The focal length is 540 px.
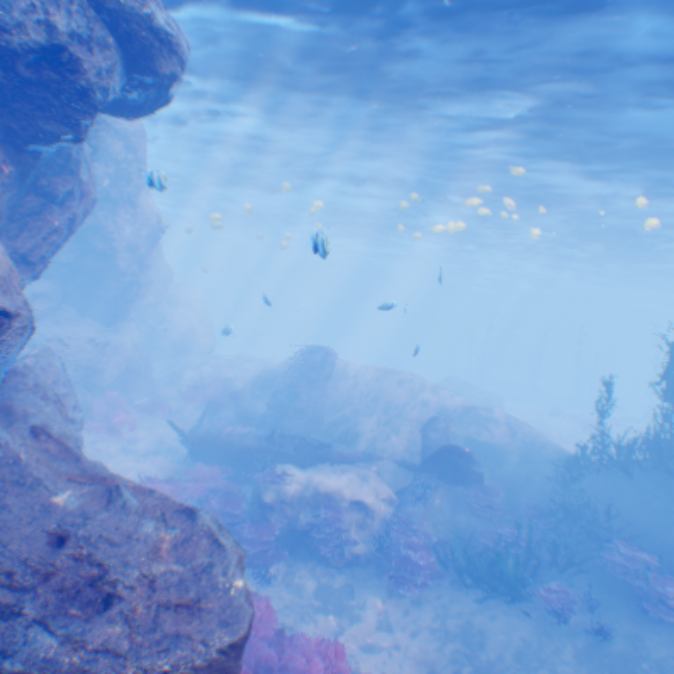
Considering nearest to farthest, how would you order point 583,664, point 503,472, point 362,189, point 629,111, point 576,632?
point 583,664 < point 576,632 < point 629,111 < point 503,472 < point 362,189

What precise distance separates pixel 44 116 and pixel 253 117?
1354 centimetres

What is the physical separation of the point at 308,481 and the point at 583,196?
19065 mm

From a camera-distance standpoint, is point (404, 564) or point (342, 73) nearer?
point (404, 564)

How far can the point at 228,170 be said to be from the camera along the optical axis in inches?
1229

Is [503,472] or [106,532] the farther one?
[503,472]

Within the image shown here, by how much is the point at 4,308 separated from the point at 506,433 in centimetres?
1707

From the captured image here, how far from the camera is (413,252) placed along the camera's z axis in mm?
54051

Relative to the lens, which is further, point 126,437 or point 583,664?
point 126,437

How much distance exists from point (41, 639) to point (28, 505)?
58.0 inches

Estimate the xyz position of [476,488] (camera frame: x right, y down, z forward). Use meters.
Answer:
(4.45, 4.78, 17.03)

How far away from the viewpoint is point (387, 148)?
2276 centimetres

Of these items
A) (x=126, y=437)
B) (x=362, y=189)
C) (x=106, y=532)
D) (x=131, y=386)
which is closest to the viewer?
(x=106, y=532)

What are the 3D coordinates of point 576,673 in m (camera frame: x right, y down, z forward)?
(4.83, 6.74, 10.71)

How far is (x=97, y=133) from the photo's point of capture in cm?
1751

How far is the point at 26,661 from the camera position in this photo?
545 centimetres

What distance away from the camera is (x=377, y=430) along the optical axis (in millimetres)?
18859

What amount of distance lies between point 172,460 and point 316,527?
8.00 m

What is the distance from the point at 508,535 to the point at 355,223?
3078 centimetres

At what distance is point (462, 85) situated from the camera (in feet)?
51.9

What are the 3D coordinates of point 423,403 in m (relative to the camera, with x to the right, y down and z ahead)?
(3.80, 2.86, 23.34)

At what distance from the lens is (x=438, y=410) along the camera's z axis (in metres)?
22.8

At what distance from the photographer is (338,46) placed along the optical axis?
14730 millimetres
